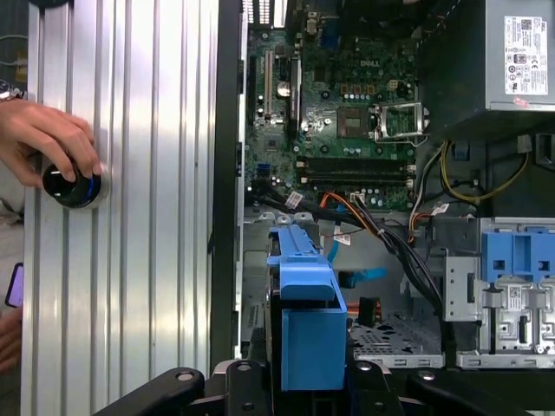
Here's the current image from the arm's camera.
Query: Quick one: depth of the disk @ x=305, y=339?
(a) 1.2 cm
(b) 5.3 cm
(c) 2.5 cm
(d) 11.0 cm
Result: (d) 11.0 cm
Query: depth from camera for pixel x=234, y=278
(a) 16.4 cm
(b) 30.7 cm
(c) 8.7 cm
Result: (b) 30.7 cm
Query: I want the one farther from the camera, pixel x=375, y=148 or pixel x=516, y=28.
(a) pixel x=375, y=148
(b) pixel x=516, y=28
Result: (a) pixel x=375, y=148
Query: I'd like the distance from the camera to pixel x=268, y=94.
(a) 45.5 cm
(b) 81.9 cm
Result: (a) 45.5 cm
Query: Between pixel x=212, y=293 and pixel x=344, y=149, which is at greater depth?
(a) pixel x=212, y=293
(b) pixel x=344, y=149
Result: (b) pixel x=344, y=149
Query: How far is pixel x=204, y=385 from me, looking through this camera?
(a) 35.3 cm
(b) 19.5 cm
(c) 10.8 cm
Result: (c) 10.8 cm
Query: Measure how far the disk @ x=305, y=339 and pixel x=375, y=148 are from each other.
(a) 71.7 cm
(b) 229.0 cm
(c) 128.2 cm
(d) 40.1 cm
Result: (d) 40.1 cm
